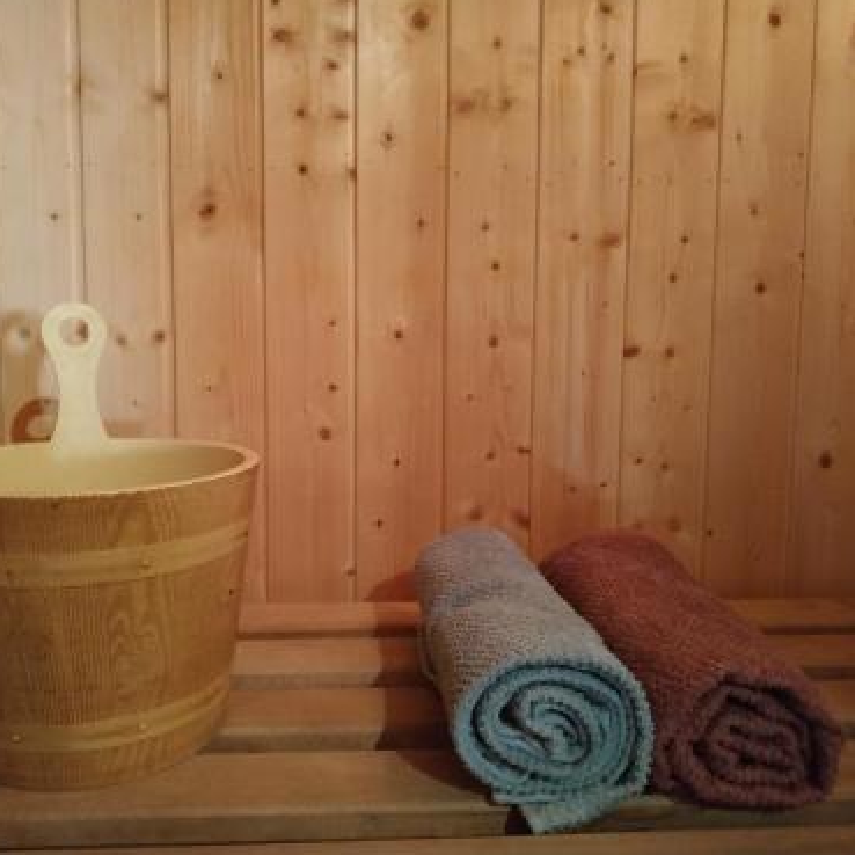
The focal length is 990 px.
Would the bucket handle located at 75,374 be farther from the viewpoint than the wooden bucket? True or false? True
Kindly provide the distance between the bucket rim located at 91,494 and the wooden bucket located at 82,587. Give it in centimetres. 5.8 cm
Under 140 cm from the camera, the maroon rolled towel located at 703,680? True or false? True
Estimate the distance that separates the point at 645,265 and the maroon rolled towel located at 703,680. Give it in centimetres. 46.5 cm
Between the bucket handle located at 75,374 and the rolled towel located at 529,684, how far is it, in centimetres? 46.1 cm
the rolled towel located at 529,684 or the point at 367,167 nearer to camera The rolled towel located at 529,684
Depth to the bucket rim, please. Give it in centimetres. 61.1 cm
Depth estimate for the point at 649,163, please. Give it in centimetres. 95.3 cm
